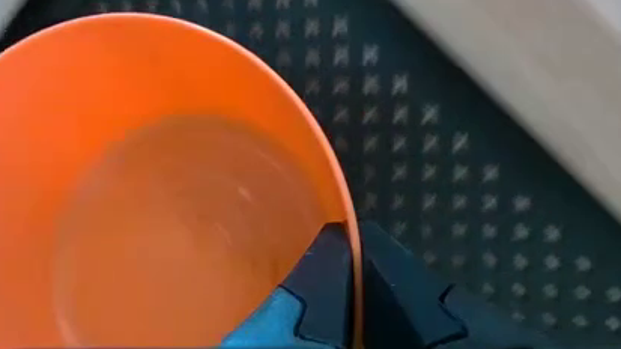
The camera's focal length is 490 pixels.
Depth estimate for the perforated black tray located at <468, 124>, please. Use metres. 0.18m
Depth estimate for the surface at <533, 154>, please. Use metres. 0.18m
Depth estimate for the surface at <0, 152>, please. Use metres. 0.13m
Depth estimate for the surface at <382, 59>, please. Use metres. 0.18m
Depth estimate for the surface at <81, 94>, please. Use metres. 0.13m
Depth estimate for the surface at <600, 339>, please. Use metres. 0.18m
